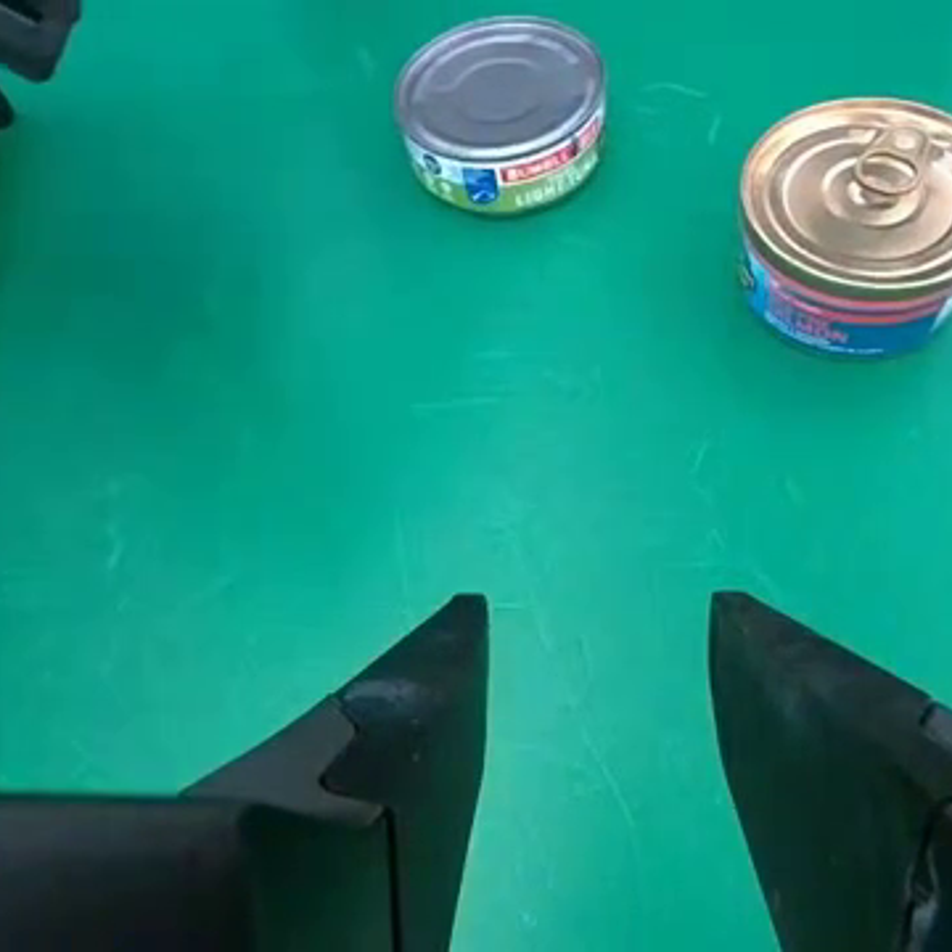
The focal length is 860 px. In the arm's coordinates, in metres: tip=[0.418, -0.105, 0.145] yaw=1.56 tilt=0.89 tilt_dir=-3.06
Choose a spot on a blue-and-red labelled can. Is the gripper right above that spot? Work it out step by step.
Blue-and-red labelled can: pixel (876, 189)
Where the gripper would land: (626, 823)
Error right in the image ~ 0.094 m
Error up in the image ~ 0.183 m
Image right, in the arm's axes = (cos(yaw), sin(yaw)) = (cos(1.56), sin(1.56)) = (0.011, 1.000)
Image up, in the arm's axes = (-sin(yaw), cos(yaw)) = (-1.000, 0.011)
Move = error right * image right + error up * image up = 0.094 * (0.011, 1.000) + 0.183 * (-1.000, 0.011) = (-0.182, 0.096) m
Goal = tip + move = (0.418, -0.105) + (-0.182, 0.096) = (0.236, -0.009) m
Length of the move = sqrt((-0.182)**2 + 0.096**2) = 0.206 m
Lined up (within 0.02 m)? 0.206 >= 0.02, so no
